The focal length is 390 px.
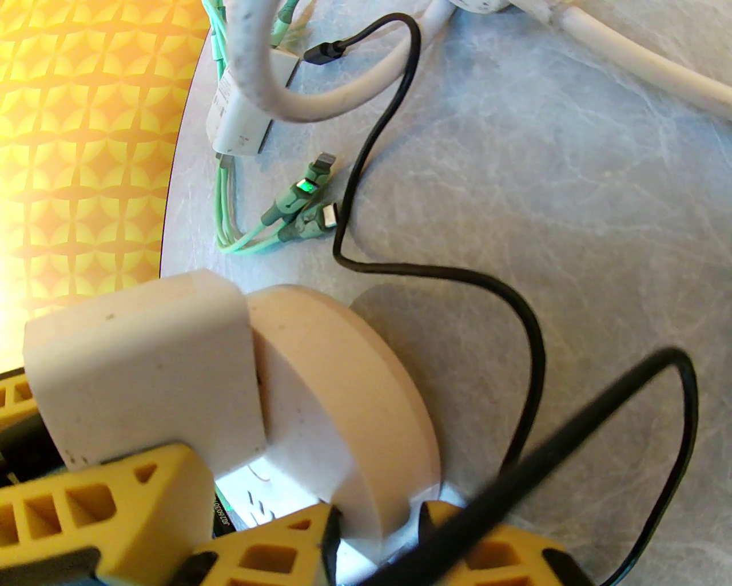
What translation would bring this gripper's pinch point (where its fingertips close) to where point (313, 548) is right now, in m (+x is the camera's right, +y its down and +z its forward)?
(-0.013, -0.003, -0.026)

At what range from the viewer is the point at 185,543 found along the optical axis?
0.060 metres

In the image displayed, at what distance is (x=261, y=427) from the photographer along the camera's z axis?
9.2 centimetres

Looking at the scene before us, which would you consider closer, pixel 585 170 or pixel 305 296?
pixel 585 170

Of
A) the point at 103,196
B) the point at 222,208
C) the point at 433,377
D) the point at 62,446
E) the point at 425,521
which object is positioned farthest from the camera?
the point at 103,196

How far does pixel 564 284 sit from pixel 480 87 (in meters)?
0.056

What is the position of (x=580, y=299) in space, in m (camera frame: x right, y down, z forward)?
(0.044, -0.003, 0.071)

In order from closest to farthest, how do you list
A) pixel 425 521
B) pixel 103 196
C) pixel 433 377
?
pixel 425 521 → pixel 433 377 → pixel 103 196

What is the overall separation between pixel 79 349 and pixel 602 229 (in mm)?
103

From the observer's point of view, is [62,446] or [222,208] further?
[222,208]

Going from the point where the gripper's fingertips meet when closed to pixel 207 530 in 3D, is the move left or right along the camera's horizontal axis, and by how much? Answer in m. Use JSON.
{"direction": "left", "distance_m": 0.039}

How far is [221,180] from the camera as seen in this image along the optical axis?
21.1 centimetres

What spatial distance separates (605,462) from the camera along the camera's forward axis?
0.065 metres

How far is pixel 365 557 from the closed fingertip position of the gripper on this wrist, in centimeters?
1.7

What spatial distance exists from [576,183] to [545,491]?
7.1cm

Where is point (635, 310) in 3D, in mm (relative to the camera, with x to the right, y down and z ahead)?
(53, 0, 61)

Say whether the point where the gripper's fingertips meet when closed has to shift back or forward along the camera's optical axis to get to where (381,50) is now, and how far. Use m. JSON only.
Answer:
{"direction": "forward", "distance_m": 0.021}

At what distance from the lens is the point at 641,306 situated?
2.38 inches

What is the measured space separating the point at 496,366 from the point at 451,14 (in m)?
0.103

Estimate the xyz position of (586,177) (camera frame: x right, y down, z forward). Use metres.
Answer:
(0.046, -0.029, 0.067)

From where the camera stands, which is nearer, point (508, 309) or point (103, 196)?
point (508, 309)

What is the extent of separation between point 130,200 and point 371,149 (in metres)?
0.429

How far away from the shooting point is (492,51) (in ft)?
0.261

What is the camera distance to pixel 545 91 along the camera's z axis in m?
0.071

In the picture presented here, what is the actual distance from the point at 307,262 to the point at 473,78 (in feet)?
0.305

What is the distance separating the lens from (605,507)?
0.064 m

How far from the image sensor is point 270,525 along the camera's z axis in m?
0.070
